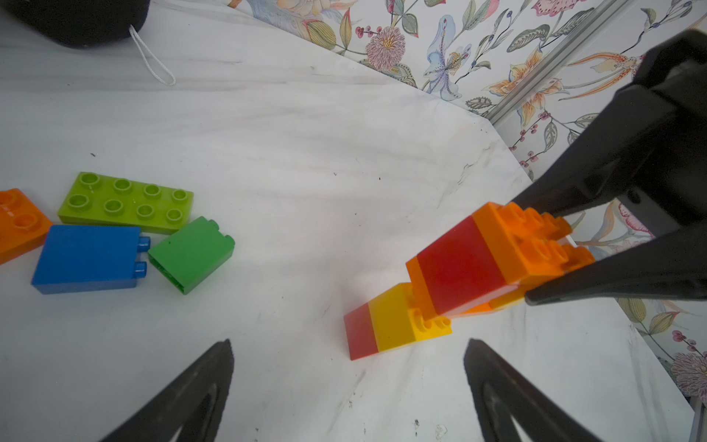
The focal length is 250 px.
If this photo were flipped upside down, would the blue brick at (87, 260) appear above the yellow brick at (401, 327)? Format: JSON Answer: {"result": "no"}
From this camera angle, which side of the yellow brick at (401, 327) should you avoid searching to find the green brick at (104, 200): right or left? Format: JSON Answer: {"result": "right"}
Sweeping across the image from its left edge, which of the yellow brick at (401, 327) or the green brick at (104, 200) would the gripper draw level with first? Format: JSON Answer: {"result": "the green brick"}
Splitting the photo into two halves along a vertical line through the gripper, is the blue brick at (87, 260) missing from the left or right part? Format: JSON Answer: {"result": "right"}
